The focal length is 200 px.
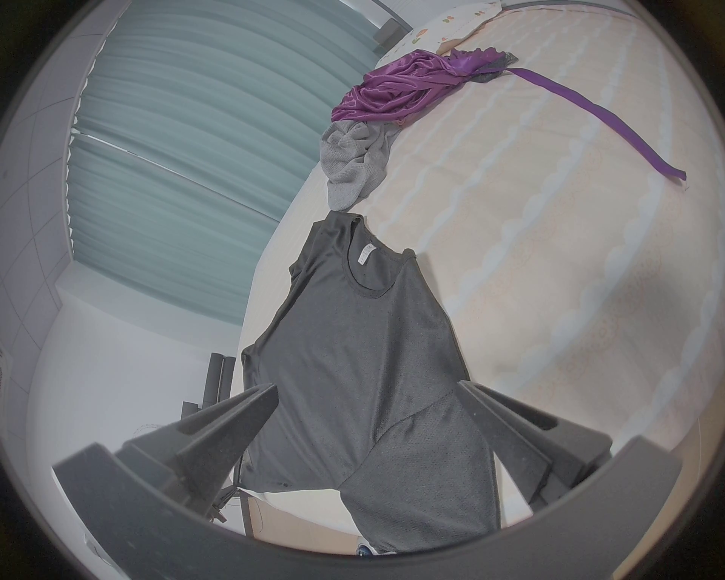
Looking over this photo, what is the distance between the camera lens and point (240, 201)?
137.0 centimetres

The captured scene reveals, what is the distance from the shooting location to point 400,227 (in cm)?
23.9

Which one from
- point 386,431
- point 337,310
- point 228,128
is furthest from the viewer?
point 228,128

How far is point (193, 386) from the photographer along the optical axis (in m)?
1.574

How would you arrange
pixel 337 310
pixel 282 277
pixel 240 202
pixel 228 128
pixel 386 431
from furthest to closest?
pixel 240 202 > pixel 228 128 > pixel 282 277 > pixel 337 310 > pixel 386 431

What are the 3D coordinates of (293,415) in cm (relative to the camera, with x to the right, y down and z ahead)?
(-11.2, 20.5, 27.7)

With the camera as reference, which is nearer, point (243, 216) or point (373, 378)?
point (373, 378)

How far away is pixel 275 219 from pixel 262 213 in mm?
119

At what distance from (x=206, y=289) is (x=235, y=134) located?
1.631m

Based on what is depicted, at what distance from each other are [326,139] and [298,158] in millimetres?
1234

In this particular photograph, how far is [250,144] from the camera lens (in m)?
1.094

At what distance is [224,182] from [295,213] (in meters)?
0.965

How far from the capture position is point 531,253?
0.114 metres

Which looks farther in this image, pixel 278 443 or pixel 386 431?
pixel 278 443

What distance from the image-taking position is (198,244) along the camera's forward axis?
1499 mm

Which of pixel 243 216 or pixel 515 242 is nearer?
pixel 515 242

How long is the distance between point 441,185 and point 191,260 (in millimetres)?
2293

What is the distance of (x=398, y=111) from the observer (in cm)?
28.4

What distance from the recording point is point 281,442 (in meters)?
0.279

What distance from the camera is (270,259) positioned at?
952mm

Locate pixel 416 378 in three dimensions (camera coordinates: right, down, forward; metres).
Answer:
(0.045, 0.073, 0.150)

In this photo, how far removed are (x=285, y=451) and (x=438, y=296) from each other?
0.346 m

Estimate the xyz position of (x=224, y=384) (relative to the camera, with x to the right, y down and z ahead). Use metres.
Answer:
(-1.504, 1.037, 1.734)
